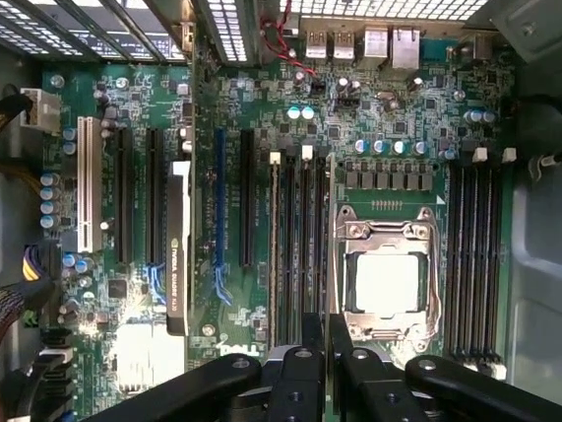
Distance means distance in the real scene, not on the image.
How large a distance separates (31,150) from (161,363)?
163 millimetres

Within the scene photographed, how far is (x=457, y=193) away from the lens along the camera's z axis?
26.4 centimetres

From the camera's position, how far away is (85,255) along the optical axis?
0.263m

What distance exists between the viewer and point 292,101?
0.855ft

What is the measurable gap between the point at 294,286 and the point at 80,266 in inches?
5.55

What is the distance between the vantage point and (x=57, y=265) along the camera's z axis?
0.255 metres

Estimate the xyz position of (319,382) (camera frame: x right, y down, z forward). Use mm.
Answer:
(9, 41, 93)

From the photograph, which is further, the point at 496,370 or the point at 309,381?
the point at 496,370

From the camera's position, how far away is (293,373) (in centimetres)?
9.7

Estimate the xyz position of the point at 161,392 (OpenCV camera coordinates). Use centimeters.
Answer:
(-2.7, 4.1, 8.7)

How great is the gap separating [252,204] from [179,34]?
11.2 centimetres

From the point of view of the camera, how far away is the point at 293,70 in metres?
0.260

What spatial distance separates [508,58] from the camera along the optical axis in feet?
0.864

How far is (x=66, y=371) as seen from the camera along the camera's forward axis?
0.855 ft

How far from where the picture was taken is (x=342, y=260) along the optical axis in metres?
0.263

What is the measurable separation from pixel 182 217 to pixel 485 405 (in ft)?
0.493

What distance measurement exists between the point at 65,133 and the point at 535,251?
317 mm

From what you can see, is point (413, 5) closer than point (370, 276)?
Yes

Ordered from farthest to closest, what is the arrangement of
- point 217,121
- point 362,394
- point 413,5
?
point 217,121, point 413,5, point 362,394

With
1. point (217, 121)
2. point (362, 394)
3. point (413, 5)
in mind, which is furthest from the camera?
point (217, 121)

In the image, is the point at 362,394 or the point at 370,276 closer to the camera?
the point at 362,394

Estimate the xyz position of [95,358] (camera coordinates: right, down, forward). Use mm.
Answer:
(-126, 100, 267)

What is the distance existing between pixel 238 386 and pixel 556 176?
0.771 ft
